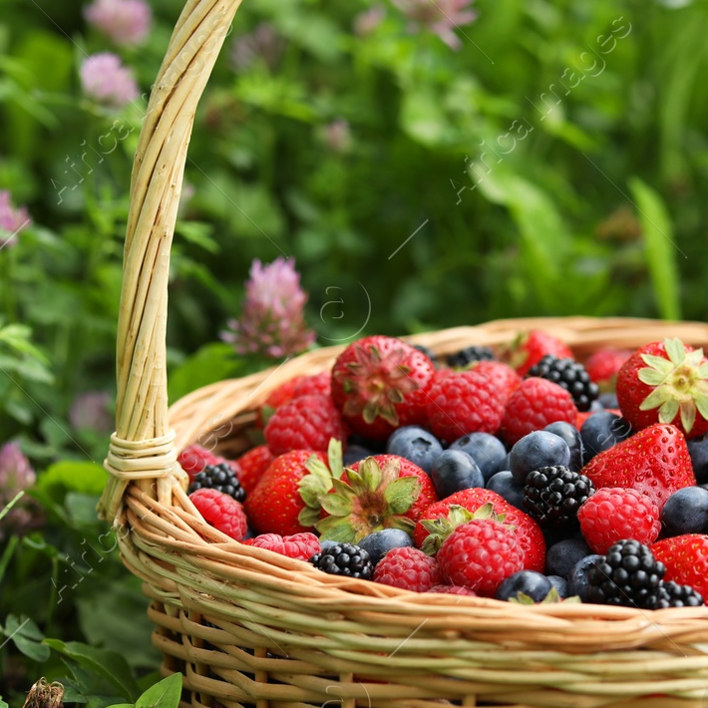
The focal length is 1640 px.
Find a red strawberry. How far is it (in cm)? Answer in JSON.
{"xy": [366, 497], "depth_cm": 45.6}
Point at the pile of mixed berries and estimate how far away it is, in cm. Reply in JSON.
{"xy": [608, 472], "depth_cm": 46.1}
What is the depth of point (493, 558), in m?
0.42
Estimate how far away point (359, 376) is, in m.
0.49
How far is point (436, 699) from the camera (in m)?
0.39
